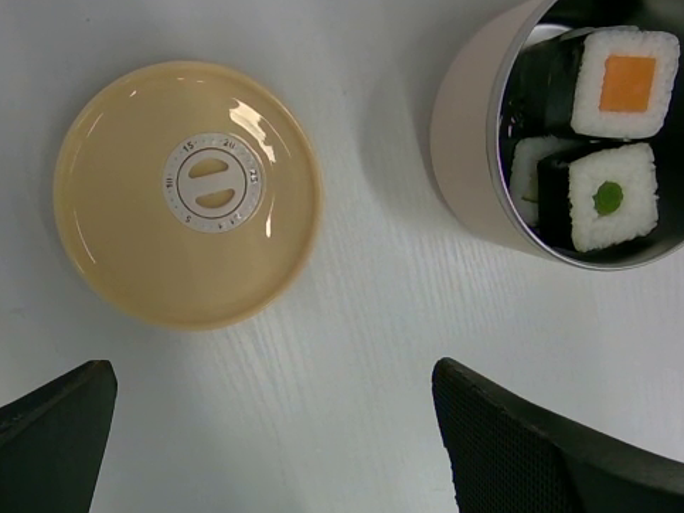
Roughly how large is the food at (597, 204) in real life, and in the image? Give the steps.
Physical size ~ 4.3 cm
Edge pixels: (594, 146), (600, 248)
Apparent size = sqrt((600 - 594)**2 + (248 - 146)**2) = 102 px
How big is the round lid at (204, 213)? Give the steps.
Physical size ~ 11.4 cm
Edge pixels: (92, 100), (281, 290)
Apparent size = sqrt((281 - 92)**2 + (290 - 100)**2) = 268 px
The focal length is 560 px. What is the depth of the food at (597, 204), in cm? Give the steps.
Distance = focal length * physical size / apparent size = 560 * 4.3 / 102 = 23.6 cm
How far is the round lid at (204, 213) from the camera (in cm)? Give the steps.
Distance = focal length * physical size / apparent size = 560 * 11.4 / 268 = 23.8 cm
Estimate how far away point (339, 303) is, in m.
0.28
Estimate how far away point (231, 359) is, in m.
0.27
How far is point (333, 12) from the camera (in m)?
0.24
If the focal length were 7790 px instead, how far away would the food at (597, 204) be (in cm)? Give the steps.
Distance = focal length * physical size / apparent size = 7790 * 4.3 / 102 = 328.4 cm
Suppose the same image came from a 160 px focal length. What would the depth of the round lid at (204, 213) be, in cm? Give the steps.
Distance = focal length * physical size / apparent size = 160 * 11.4 / 268 = 6.8 cm
